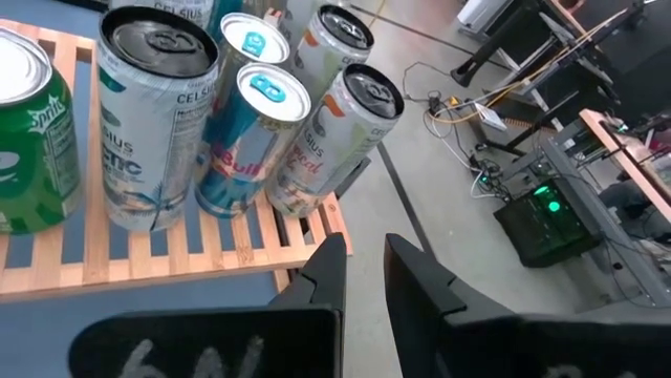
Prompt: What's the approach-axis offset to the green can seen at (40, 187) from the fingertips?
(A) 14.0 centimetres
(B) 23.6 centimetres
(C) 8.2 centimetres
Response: C

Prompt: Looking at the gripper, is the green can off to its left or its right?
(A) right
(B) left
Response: B

